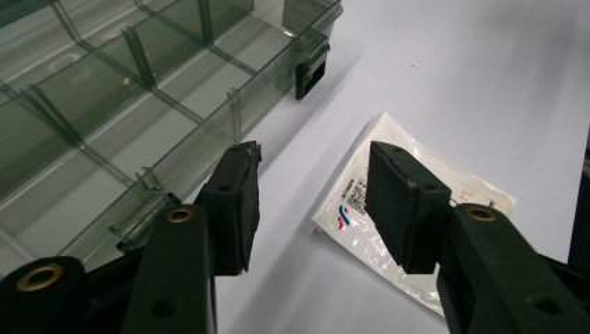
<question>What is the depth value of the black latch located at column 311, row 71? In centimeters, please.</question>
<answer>About 16.4 centimeters.</answer>
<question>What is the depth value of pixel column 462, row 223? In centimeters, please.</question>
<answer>About 6.8 centimeters.</answer>
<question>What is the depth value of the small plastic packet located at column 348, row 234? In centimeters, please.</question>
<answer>About 14.2 centimeters.</answer>
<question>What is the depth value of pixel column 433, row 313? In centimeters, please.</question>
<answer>About 13.3 centimeters.</answer>
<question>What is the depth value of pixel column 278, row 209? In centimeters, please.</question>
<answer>About 14.9 centimeters.</answer>
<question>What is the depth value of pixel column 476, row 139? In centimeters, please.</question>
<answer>About 18.7 centimeters.</answer>
